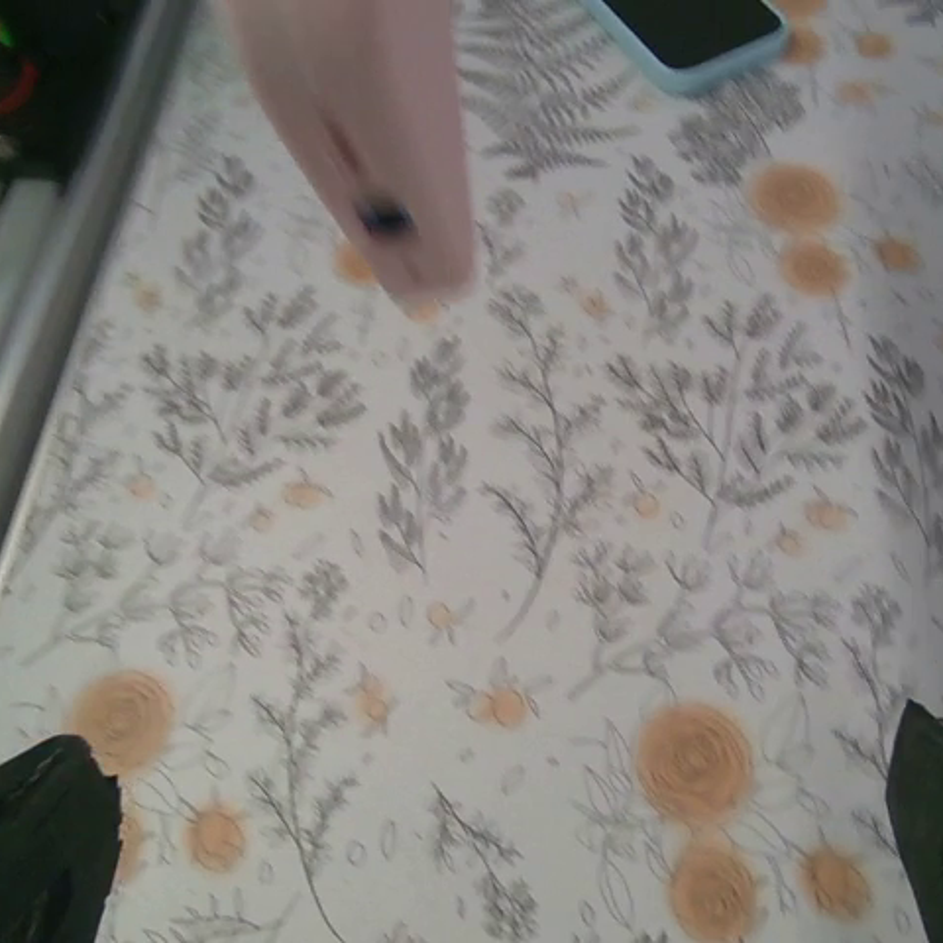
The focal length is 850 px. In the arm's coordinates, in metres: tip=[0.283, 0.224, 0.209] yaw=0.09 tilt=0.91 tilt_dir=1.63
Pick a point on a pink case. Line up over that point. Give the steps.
Pink case: pixel (350, 118)
Spot straight below the gripper: (510, 861)
Offset right in the picture ~ -0.014 m
Offset up in the picture ~ 0.042 m
Picture right, in the arm's axes = (cos(yaw), sin(yaw)) = (cos(0.09), sin(0.09)) = (0.996, 0.090)
Picture up, in the arm's axes = (-sin(yaw), cos(yaw)) = (-0.090, 0.996)
Move = offset right * picture right + offset up * picture up = -0.014 * (0.996, 0.090) + 0.042 * (-0.090, 0.996) = (-0.018, 0.041) m
New position = tip + move = (0.283, 0.224) + (-0.018, 0.041) = (0.265, 0.265) m
Length of the move = sqrt((-0.018)**2 + 0.041**2) = 0.045 m
Lined up before the move (within 0.02 m)? 0.045 >= 0.02, so no
